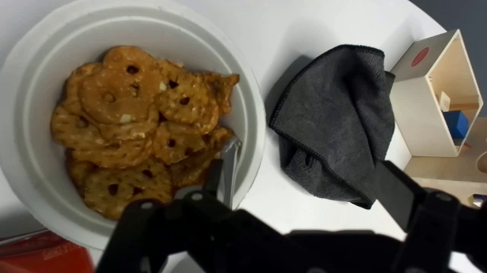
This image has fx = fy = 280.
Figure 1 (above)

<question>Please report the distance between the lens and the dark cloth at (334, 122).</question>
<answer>28.9 cm or so.</answer>
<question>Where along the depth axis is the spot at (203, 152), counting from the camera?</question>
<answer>Close to 20.7 cm.</answer>
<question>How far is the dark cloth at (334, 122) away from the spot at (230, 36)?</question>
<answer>Looks like 13.6 cm.</answer>
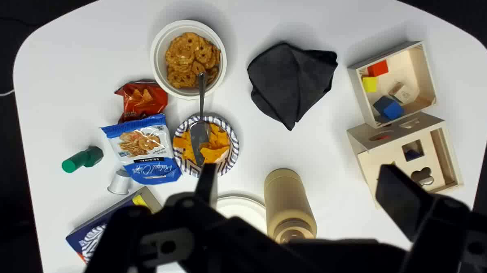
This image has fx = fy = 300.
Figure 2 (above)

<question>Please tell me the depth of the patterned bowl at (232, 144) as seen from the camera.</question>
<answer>Roughly 66.4 cm from the viewpoint.</answer>
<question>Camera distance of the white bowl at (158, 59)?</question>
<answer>The white bowl at (158, 59) sits about 60.4 cm away.</answer>
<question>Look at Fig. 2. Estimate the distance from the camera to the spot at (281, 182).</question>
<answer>I'd say 64.3 cm.</answer>
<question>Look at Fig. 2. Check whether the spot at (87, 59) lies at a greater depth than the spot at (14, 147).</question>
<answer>no</answer>
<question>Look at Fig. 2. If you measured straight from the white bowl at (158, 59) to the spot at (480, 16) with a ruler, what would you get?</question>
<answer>About 142.5 cm apart.</answer>
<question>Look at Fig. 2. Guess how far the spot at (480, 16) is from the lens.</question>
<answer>130.4 cm, roughly.</answer>
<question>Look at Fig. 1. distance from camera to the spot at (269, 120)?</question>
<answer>It's about 28.5 cm away.</answer>
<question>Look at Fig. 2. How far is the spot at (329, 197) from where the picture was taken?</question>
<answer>Maybe 72.1 cm.</answer>
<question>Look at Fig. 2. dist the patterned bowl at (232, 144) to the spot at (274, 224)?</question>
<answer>Around 20.9 cm.</answer>
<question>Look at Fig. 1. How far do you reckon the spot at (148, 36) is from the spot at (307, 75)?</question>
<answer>They're about 15.5 cm apart.</answer>
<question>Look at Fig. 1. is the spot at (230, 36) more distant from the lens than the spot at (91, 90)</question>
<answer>yes</answer>
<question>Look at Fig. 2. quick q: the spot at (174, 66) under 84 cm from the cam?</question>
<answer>yes</answer>
